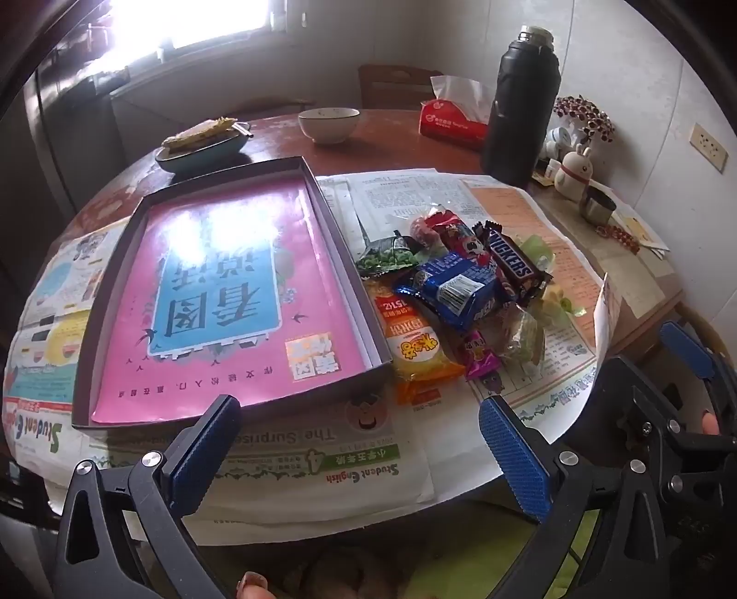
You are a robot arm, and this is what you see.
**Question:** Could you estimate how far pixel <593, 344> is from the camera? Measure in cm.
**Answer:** approx. 21cm

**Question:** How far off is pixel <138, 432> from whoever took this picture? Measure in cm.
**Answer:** approx. 13cm

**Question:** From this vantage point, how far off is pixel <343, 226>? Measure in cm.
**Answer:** approx. 29cm

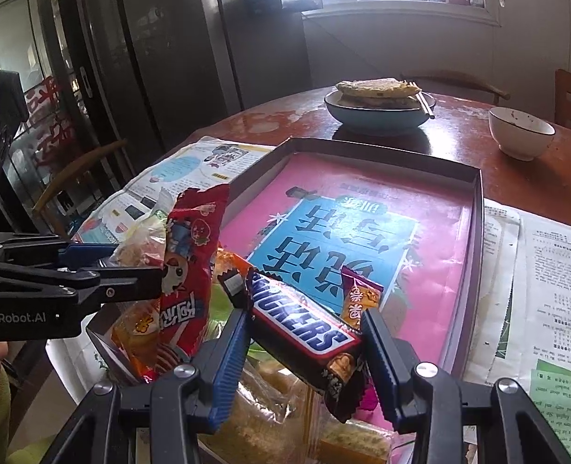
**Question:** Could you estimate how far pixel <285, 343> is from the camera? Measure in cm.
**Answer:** approx. 10cm

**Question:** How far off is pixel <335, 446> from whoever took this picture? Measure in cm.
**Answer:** approx. 10cm

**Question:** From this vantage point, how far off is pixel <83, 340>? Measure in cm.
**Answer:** approx. 21cm

